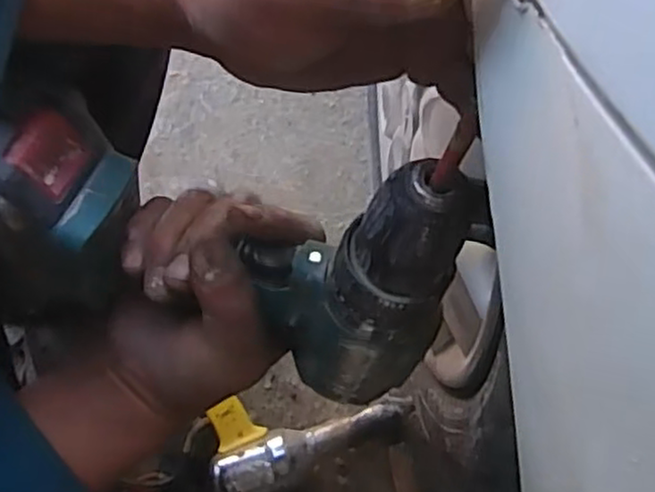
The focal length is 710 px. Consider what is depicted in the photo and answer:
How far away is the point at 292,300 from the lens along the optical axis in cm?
31.5

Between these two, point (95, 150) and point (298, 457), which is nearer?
point (95, 150)

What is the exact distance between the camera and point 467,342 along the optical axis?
0.451 metres

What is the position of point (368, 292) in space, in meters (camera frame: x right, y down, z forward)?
(0.016, 0.018, 0.275)

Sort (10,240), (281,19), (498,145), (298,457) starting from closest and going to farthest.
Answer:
1. (498,145)
2. (281,19)
3. (10,240)
4. (298,457)

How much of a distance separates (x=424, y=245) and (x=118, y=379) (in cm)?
19.9

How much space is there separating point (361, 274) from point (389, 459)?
46.7 centimetres

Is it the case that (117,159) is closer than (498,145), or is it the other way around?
(498,145)

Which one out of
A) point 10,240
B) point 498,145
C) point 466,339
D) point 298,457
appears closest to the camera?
point 498,145

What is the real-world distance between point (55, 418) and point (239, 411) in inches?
13.68

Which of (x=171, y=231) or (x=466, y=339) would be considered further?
(x=466, y=339)

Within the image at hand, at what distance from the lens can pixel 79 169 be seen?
322 mm

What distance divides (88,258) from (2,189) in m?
0.051

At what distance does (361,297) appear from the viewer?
27.9 centimetres

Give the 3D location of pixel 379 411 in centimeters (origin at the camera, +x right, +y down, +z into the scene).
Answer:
(5.0, 16.1, 70.1)

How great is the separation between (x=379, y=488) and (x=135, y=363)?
41.8cm

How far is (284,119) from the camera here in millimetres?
848

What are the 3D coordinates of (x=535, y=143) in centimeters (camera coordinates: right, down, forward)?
(4.8, -2.3, 16.7)

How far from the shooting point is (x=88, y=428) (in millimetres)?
361

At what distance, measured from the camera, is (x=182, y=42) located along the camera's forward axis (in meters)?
0.281

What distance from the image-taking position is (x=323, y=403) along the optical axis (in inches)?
28.79

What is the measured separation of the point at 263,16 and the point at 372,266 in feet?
0.337

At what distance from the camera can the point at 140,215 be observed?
13.72 inches
